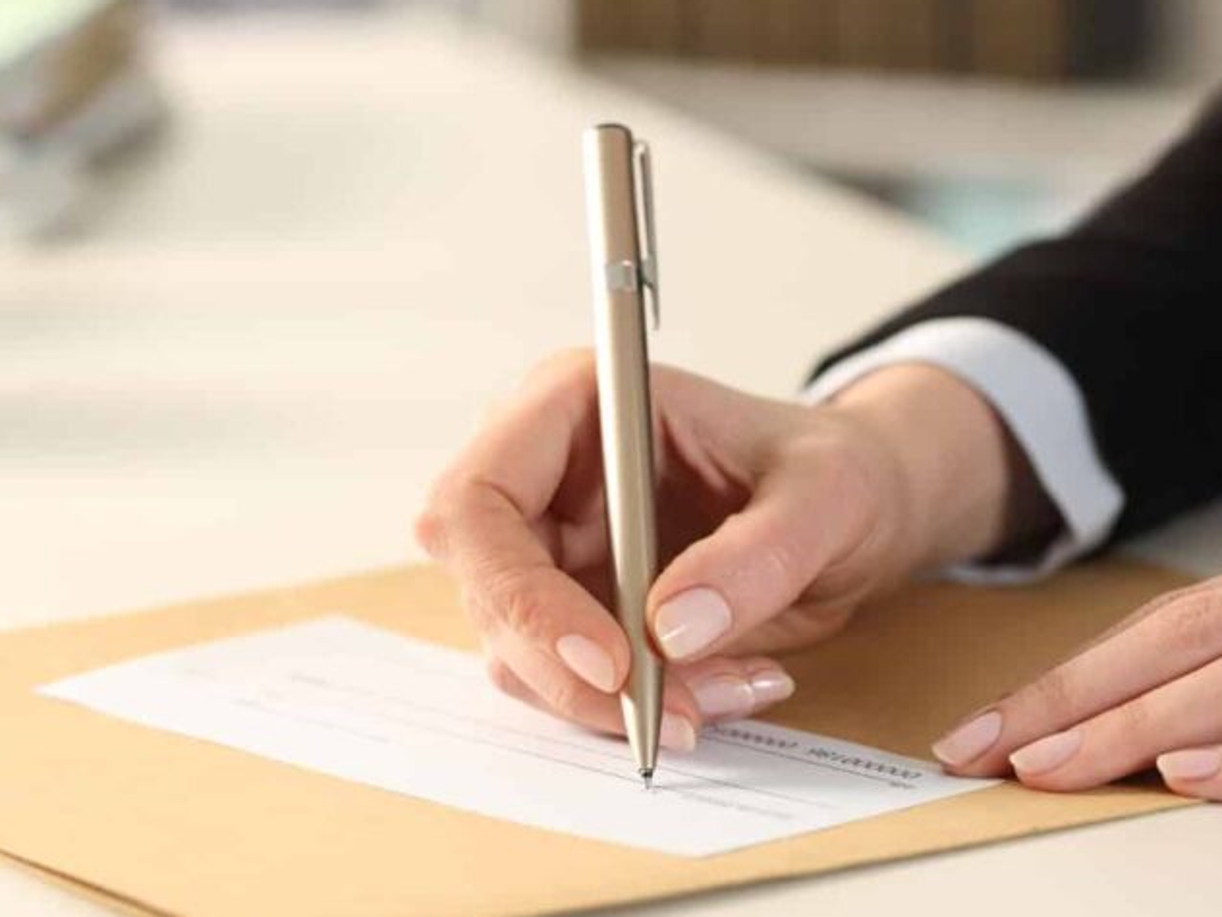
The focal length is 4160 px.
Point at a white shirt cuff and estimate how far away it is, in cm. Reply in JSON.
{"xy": [1026, 419], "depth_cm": 97.1}
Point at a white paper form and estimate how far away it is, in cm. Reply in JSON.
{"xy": [495, 744], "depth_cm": 83.3}
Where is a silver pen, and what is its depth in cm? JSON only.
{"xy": [626, 404], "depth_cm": 82.8}
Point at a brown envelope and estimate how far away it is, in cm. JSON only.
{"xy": [348, 834], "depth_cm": 78.0}
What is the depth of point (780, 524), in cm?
86.2
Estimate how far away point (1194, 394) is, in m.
1.006
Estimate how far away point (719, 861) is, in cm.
76.9
